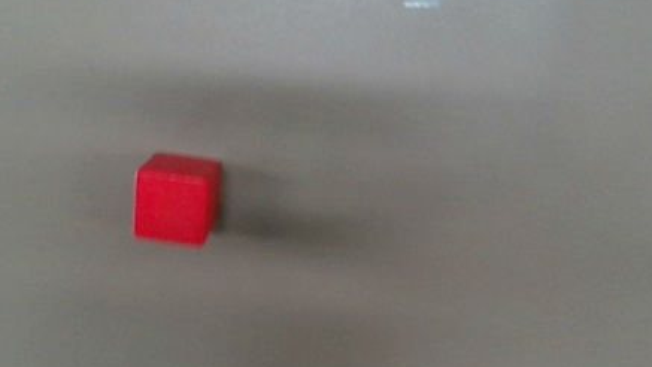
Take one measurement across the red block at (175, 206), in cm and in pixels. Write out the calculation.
Actual size: about 6.3 cm
Opposite edges: (172, 243), (181, 155)
Apparent size = sqrt((181 - 172)^2 + (243 - 155)^2) = 88 px
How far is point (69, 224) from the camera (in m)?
0.441
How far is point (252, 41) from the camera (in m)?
0.395
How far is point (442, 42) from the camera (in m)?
0.388
